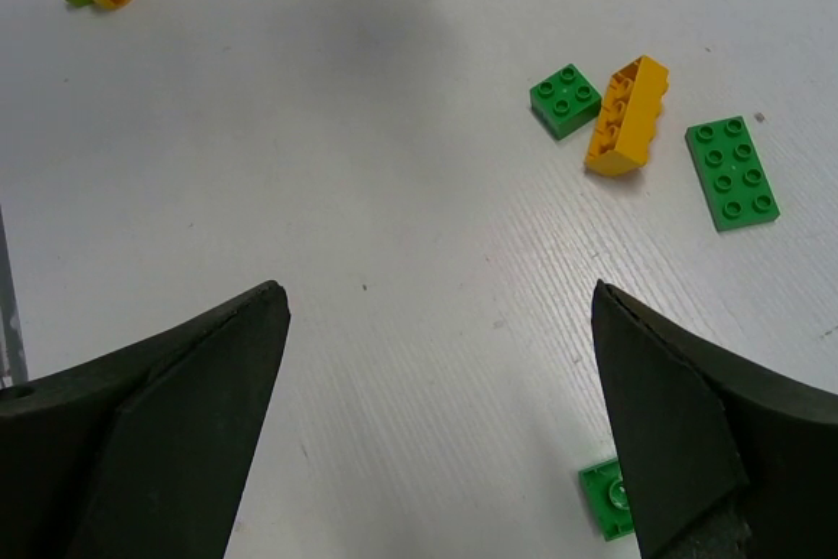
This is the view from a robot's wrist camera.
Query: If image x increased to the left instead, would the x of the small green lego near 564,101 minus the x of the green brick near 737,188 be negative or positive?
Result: Positive.
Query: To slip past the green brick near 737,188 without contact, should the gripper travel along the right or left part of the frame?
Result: Left.
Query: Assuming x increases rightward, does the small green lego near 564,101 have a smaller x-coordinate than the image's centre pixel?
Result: No.
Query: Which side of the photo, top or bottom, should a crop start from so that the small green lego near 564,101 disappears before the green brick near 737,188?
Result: Top.
